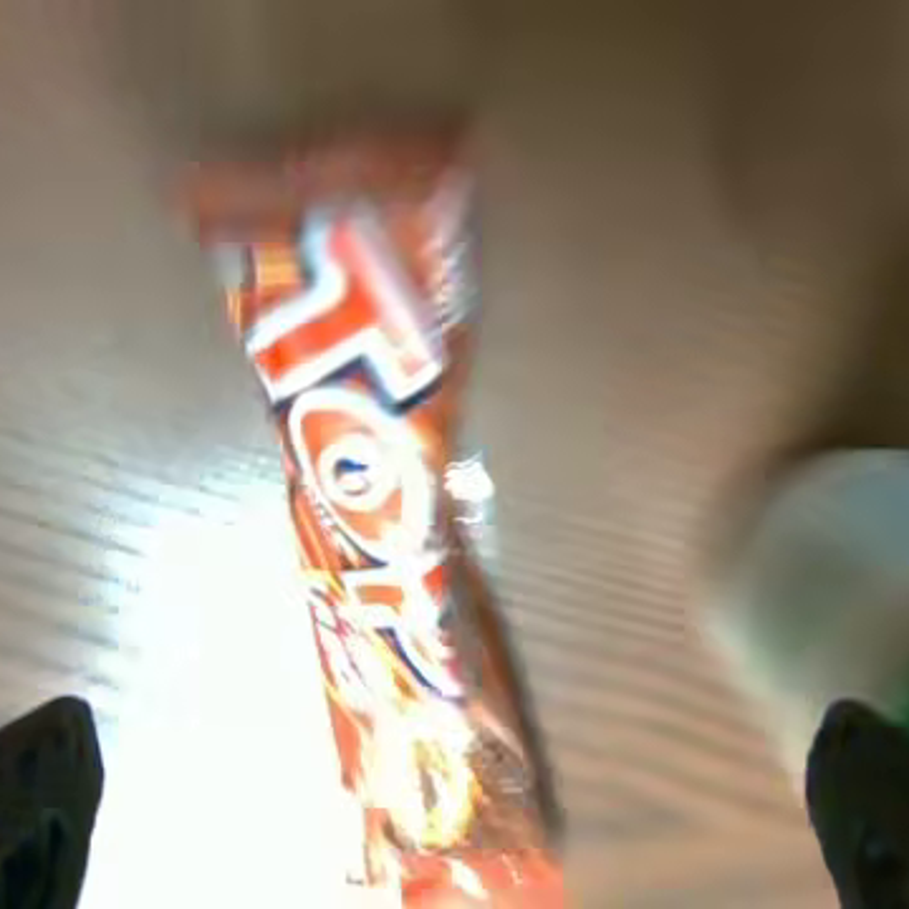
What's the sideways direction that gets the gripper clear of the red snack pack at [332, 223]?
right
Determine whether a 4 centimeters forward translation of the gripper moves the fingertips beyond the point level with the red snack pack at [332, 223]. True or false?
false
